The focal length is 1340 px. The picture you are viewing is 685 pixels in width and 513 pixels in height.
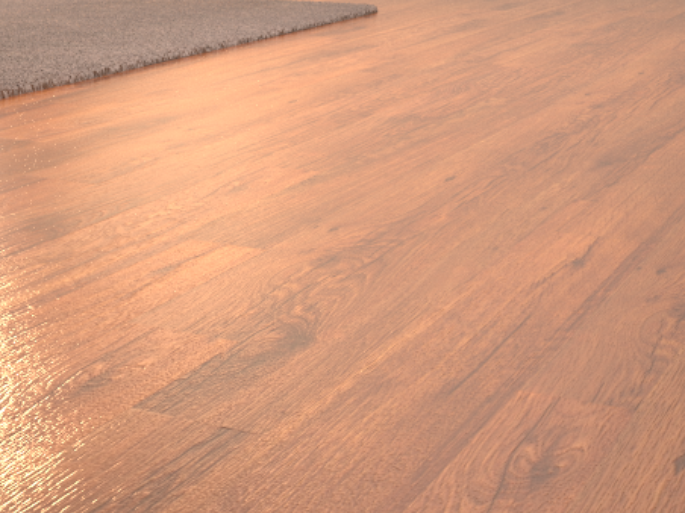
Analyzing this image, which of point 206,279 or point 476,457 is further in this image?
point 206,279

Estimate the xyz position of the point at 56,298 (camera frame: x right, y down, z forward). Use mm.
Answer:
(-297, 43, 1391)

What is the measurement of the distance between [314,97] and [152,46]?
0.73 m

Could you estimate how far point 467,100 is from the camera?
2.68 metres

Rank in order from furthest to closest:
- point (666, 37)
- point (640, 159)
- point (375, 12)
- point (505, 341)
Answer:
point (375, 12)
point (666, 37)
point (640, 159)
point (505, 341)

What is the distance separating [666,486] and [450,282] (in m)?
0.53

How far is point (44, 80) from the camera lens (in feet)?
9.01

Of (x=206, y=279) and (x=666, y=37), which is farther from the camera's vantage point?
(x=666, y=37)

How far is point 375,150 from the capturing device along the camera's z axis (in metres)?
2.19

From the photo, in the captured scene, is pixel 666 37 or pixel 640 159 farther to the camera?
pixel 666 37

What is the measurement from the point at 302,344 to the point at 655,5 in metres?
3.57

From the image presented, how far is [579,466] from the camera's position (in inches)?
39.9

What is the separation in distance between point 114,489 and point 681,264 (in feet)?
2.78

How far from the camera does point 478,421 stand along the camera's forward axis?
110cm

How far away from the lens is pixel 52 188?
1.89 meters

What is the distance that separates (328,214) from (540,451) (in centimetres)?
78

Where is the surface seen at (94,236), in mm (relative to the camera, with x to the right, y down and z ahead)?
(-301, -25, 1638)

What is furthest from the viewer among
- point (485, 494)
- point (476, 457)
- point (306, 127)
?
point (306, 127)

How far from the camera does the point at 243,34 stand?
352 centimetres

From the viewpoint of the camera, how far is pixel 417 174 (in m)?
2.02

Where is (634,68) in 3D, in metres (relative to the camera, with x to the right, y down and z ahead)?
(0.64, -0.40, 3.13)

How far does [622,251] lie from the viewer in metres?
1.62

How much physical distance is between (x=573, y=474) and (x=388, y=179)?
1.02 metres
